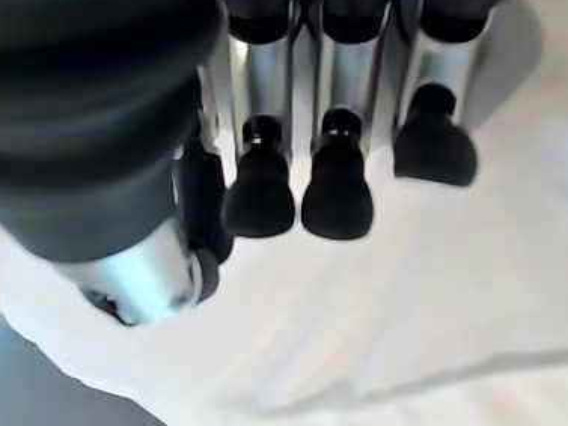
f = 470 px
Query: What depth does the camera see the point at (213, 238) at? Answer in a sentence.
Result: The point at (213, 238) sits 147mm from the camera.
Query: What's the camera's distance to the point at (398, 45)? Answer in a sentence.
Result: The point at (398, 45) is at a depth of 101mm.
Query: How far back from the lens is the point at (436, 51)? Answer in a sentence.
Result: The distance from the camera to the point at (436, 51) comes out to 91mm.
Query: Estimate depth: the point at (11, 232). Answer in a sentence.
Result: Seen from the camera, the point at (11, 232) lies at a depth of 83mm.
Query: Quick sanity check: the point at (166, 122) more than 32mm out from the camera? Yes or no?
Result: yes
